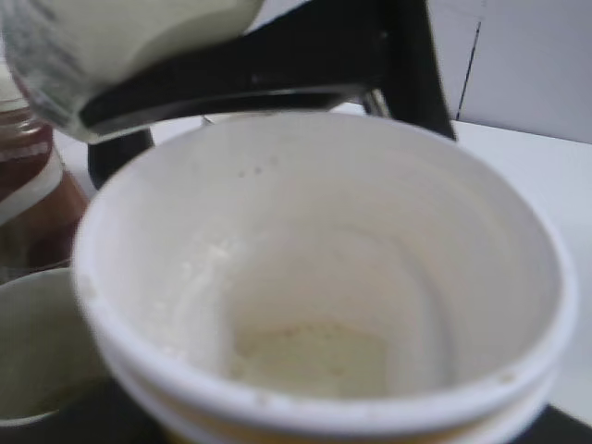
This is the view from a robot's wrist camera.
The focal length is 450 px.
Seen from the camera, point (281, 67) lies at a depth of 11.3 centimeters.
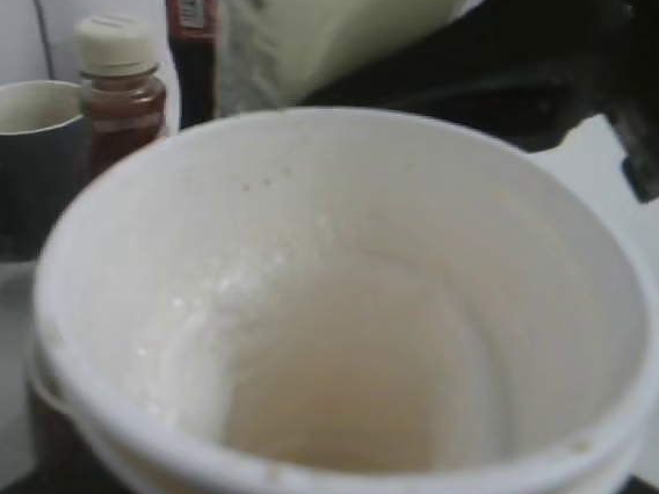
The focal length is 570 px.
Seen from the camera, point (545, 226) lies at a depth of 8.7 centimeters.
